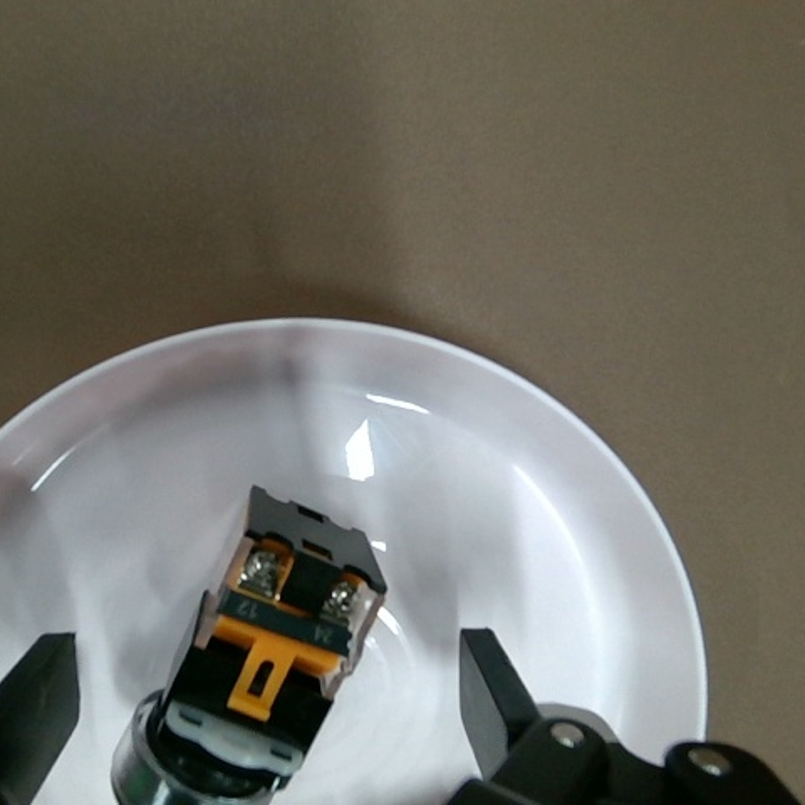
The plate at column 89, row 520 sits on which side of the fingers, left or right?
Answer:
I'm going with left.
